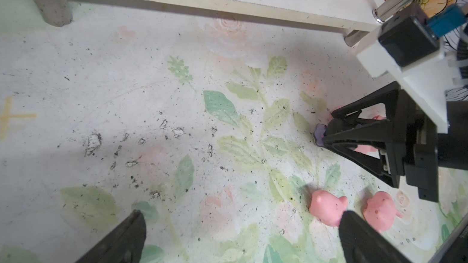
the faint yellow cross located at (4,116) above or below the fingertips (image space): above
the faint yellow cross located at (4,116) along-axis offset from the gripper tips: 74 millimetres
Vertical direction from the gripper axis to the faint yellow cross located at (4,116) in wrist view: up
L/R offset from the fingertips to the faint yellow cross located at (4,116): 179 millimetres left
